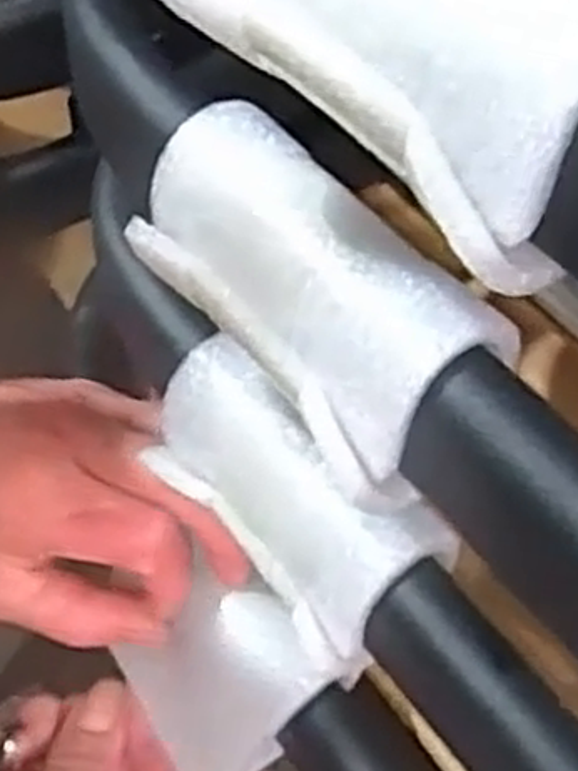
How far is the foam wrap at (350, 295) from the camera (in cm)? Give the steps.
Opposite edges: (176, 129), (422, 397)
Real span: about 7.3 cm
Span in pixels = sqrt((422 - 176)^2 + (397 - 129)^2) = 364 px
Focal length: about 1160 px
Depth = focal length * real span / span in pixels = 1160 * 7.3 / 364 = 23.3 cm
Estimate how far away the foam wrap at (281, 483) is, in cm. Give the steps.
Opposite edges: (174, 373), (389, 588)
Real span: about 7.6 cm
Span in pixels = sqrt((389 - 174)^2 + (588 - 373)^2) = 304 px
Depth = focal length * real span / span in pixels = 1160 * 7.6 / 304 = 29.0 cm
